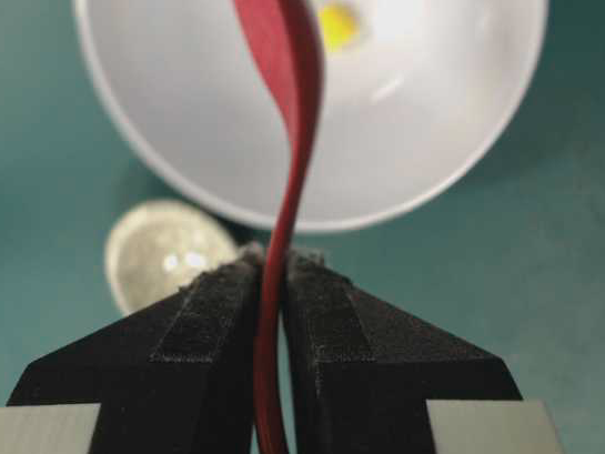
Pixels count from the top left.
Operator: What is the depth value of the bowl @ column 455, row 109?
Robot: approx. 11.0 inches
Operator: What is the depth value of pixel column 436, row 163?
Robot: approx. 10.9 inches
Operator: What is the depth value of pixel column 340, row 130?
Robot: approx. 12.2 inches
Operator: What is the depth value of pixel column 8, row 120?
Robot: approx. 13.0 inches
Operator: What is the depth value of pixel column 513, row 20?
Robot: approx. 9.8 inches
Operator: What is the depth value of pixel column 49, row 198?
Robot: approx. 13.5 inches
